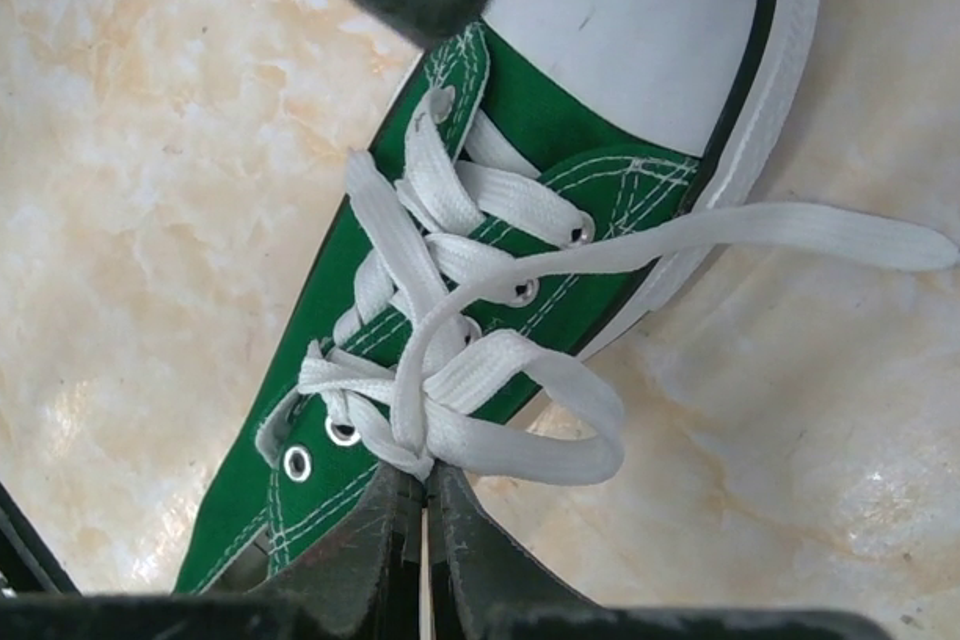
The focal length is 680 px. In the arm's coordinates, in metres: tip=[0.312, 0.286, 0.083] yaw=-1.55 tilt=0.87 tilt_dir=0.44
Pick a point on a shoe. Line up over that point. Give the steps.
Shoe: at (581, 127)
Spot straight below the gripper: (516, 421)
Error right in the picture ≈ 0.028 m
Error up in the picture ≈ 0.073 m
Picture right, in the arm's axes = (cos(yaw), sin(yaw)) = (cos(-1.55), sin(-1.55)) = (0.021, -1.000)
Picture up, in the arm's axes = (-sin(yaw), cos(yaw)) = (1.000, 0.021)
Move = error right × picture right + error up × picture up = 0.028 × (0.021, -1.000) + 0.073 × (1.000, 0.021) = (0.074, -0.026) m
Goal = tip + move = (0.312, 0.286) + (0.074, -0.026) = (0.386, 0.260) m
Distance to move = √(0.074² + (-0.026)²) = 0.078 m
Lined up to begin with (within 0.02 m)? 0.078 ≥ 0.02, so no
